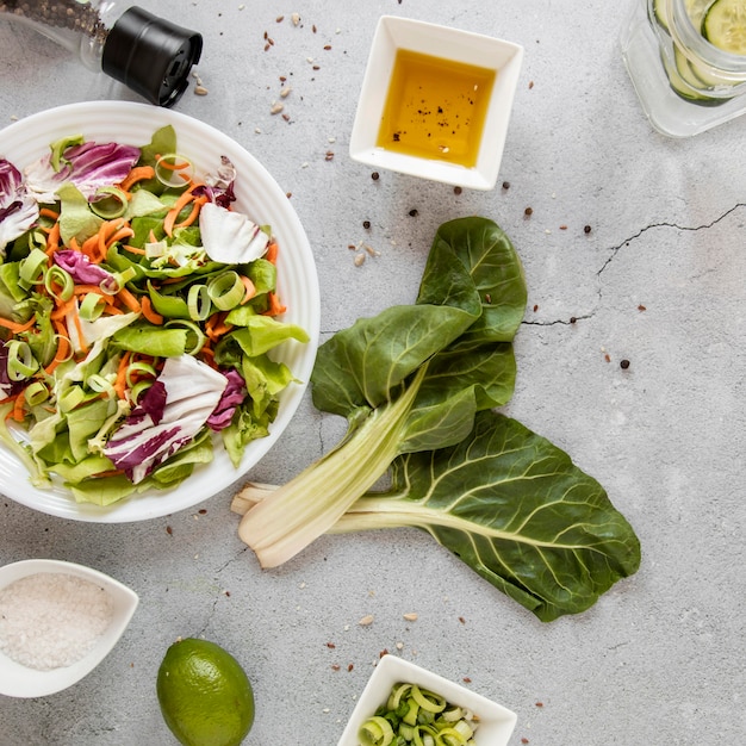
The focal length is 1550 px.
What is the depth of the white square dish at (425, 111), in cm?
82.9
